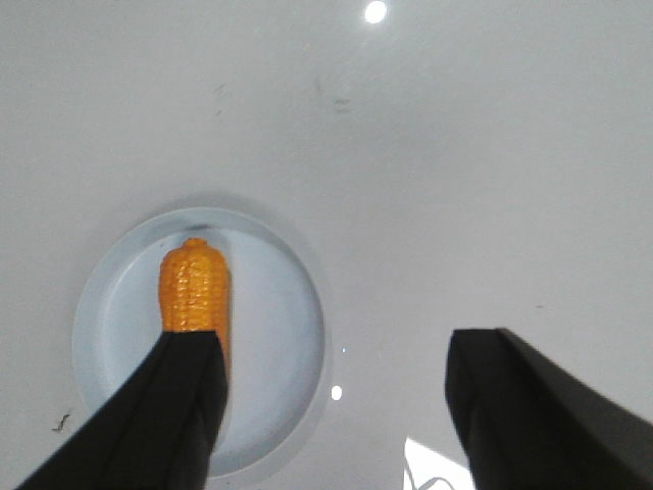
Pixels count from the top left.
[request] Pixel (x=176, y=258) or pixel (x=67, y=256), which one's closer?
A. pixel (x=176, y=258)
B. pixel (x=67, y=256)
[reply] A. pixel (x=176, y=258)
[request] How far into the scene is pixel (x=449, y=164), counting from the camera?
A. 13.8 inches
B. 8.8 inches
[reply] A. 13.8 inches
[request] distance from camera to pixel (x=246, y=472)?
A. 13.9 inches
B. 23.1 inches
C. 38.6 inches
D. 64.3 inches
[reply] A. 13.9 inches
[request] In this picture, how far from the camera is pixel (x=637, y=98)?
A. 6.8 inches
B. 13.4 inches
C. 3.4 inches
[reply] B. 13.4 inches
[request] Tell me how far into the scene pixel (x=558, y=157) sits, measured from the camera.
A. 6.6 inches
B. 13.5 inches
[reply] B. 13.5 inches
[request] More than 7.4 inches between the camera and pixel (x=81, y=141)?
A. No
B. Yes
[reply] B. Yes
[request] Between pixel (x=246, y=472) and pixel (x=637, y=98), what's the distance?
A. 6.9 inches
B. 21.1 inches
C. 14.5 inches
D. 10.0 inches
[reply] C. 14.5 inches
